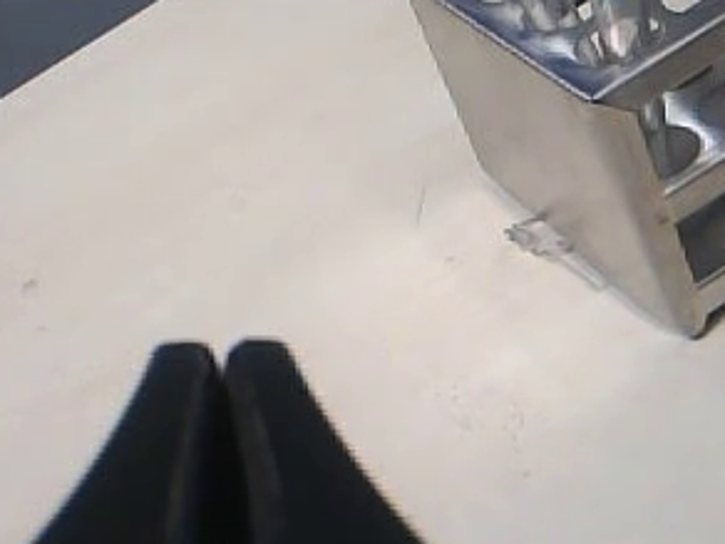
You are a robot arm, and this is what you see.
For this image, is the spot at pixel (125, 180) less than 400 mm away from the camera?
nope
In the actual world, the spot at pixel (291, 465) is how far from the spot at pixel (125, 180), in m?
Best guess: 0.471 m.
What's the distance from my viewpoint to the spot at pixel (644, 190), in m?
Looks like 0.336 m.
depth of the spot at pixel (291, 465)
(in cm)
Around 9.5 cm.
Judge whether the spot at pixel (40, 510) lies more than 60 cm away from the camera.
nope
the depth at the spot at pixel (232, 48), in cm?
It's 60.2 cm away.
